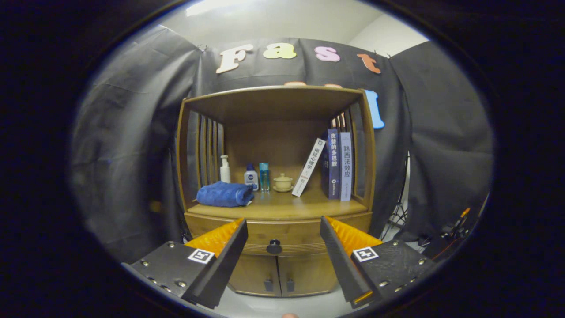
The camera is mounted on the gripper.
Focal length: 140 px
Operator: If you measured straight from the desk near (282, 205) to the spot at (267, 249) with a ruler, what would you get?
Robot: Just about 16.9cm.
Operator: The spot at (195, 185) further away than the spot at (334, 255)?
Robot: Yes
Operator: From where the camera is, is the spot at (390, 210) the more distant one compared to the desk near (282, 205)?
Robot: Yes
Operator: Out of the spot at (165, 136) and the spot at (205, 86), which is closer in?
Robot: The spot at (165, 136) is in front.
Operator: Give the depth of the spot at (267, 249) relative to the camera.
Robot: Approximately 30.6cm.
